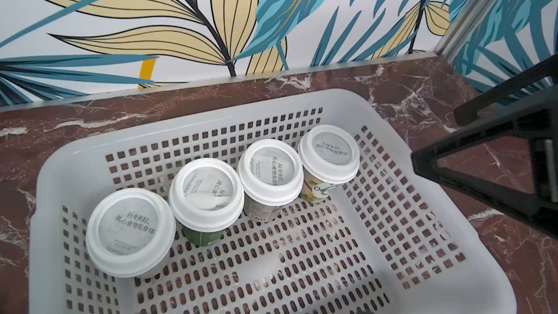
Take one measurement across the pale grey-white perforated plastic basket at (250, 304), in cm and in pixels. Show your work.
Physical size ≈ 37.2 cm
Edge pixels: (30, 256), (488, 252)
Apparent size = √((488 − 30)² + (256 − 252)²) = 458 px
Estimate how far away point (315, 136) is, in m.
0.344
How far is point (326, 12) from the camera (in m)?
0.515
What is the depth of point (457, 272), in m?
0.275
